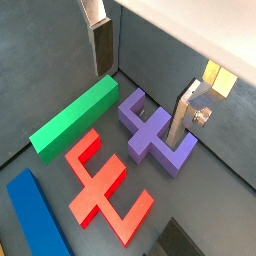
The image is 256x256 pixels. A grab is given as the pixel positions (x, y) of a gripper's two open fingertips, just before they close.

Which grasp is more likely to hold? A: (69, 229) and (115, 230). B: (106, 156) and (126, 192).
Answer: B

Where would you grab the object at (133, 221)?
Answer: [[96, 167], [97, 231]]

